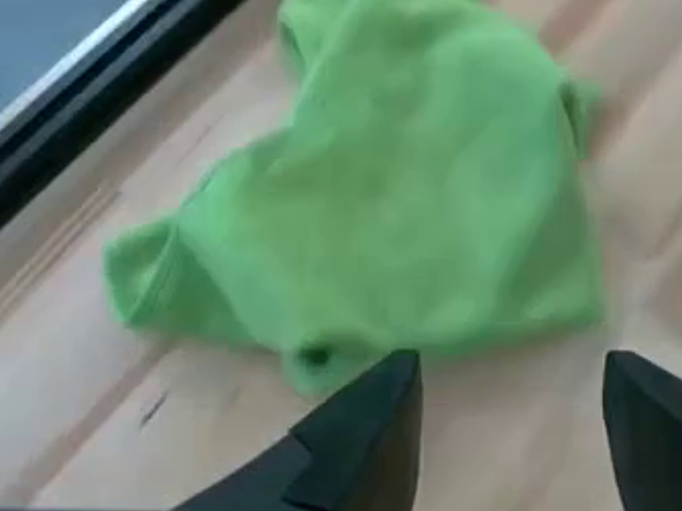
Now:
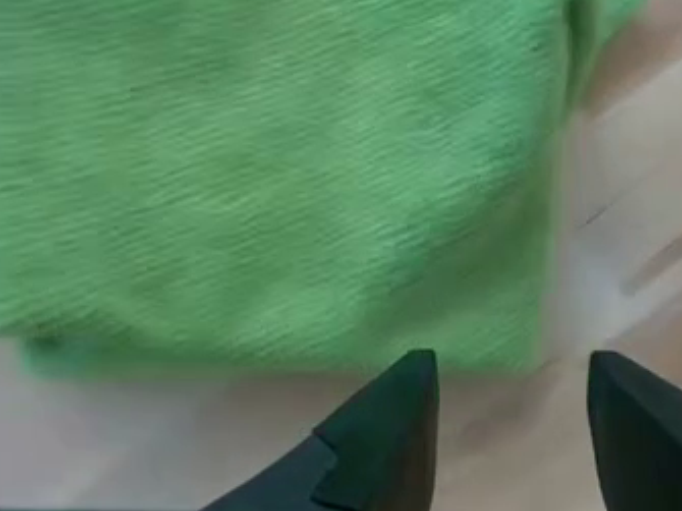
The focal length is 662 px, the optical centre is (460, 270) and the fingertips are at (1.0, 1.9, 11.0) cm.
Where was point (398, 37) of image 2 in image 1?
[472, 141]
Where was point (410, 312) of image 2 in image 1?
[521, 297]
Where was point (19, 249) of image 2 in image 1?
[305, 303]
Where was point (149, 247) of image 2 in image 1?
[369, 291]
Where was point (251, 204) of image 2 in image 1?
[417, 255]
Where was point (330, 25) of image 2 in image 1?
[434, 144]
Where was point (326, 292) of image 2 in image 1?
[471, 296]
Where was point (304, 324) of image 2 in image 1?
[463, 318]
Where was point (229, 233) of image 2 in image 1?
[410, 273]
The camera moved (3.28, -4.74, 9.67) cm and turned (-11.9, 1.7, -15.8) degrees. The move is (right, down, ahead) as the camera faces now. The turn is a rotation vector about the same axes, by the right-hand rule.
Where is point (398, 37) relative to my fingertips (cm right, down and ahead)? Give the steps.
In image 1: (472, 141)
Lens distortion: small
With the camera's turn undone = (472, 141) rotated by (11.9, -1.7, 15.8) degrees = (509, -2)
Disparity in x = 509 - 398 = 111 px
Pixels from centre = 509 - 460 = 49 px
Depth = (focal length · move right - pixels from centre · move ahead) / disparity = (662 · 3.28 - 49 · 9.67) / 111 = (2171.36 - 473.83) / 111 = 1697.53 / 111 = 15.3 cm
Right of the camera = (x - centre x) · depth / focal length = (398 - 460) · 15.3 / 662 = -1.4 cm
Down from the camera = (y - centre y) · depth / focal length = (37 - 270) · 15.3 / 662 = -5.4 cm
From the fingertips = (right, down, depth) - fingertips = (-1.4, -5.4, 15.3) - (1.0, 1.9, 11.0) = (-2.4, -7.3, 4.3) cm
Between the fingers? no
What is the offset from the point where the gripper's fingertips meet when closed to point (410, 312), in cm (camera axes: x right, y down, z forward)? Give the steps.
In image 1: (521, 297)
Lens distortion: small
With the camera's turn undone = (521, 297) rotated by (11.9, -1.7, 15.8) degrees = (511, 173)
Disparity in y = 173 - 312 = -139 px
Pixels from centre = 173 - 270 = -97 px
Depth = (focal length · move down - pixels from centre · move ahead) / disparity = (662 · (-4.74) - (-97) · 9.67) / (-139) = (-3137.88 - (-937.99)) / (-139) = -2199.89 / (-139) = 15.8 cm
Right of the camera = (x - centre x) · depth / focal length = (410 - 460) · 15.8 / 662 = -1.2 cm
Down from the camera = (y - centre y) · depth / focal length = (312 - 270) · 15.8 / 662 = 1.0 cm
From the fingertips = (right, down, depth) - fingertips = (-1.2, 1.0, 15.8) - (1.0, 1.9, 11.0) = (-2.2, -0.9, 4.8) cm
Between the fingers? no
